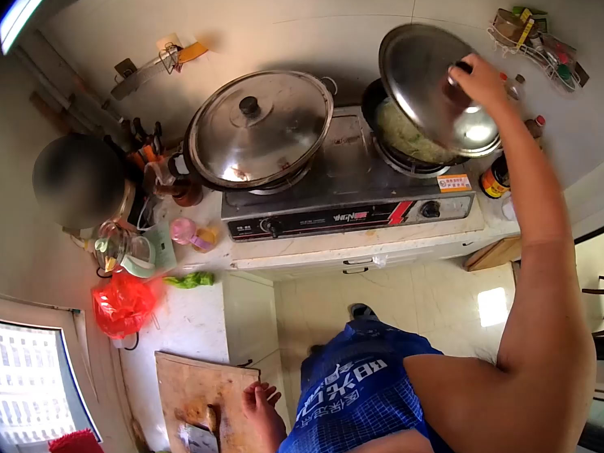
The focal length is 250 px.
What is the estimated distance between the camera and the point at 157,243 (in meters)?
0.793

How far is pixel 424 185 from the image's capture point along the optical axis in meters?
0.596

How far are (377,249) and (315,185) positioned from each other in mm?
255

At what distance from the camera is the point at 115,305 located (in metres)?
0.625

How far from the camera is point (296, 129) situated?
0.528 meters

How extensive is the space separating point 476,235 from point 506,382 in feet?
2.097

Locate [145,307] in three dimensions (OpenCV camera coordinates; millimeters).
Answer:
(-556, 276, 727)

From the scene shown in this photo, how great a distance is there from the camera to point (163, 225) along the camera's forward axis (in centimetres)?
80.2

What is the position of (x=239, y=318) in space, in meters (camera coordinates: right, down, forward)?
(-0.253, 0.361, 0.932)

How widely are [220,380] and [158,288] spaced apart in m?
0.375

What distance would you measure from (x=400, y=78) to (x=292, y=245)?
524 millimetres

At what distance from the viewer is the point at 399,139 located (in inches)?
22.11

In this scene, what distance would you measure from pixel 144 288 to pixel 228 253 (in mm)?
341

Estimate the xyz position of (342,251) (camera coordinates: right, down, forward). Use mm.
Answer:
(115, 72, 708)

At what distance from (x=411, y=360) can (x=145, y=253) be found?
810mm

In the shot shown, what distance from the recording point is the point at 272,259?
73.9cm

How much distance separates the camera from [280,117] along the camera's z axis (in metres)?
0.526

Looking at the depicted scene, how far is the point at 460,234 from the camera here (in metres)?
0.658
